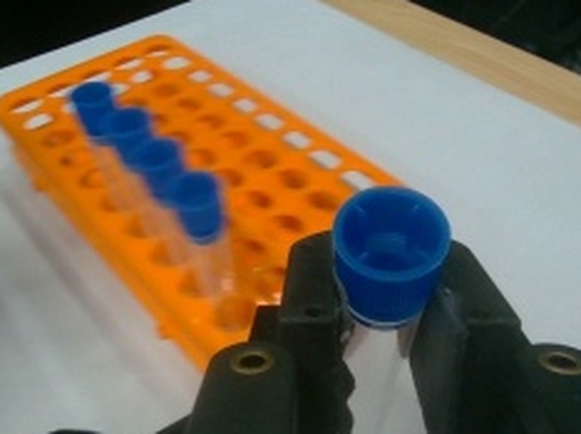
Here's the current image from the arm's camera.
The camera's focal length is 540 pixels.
**Question:** How about the blue cap, does it exceed 3 cm across?
**Answer:** Nope.

**Question:** What's the camera's distance to the blue cap?
**Answer:** Around 8.9 cm.

**Question:** How long is the blue cap?
**Answer:** Around 2.3 cm.

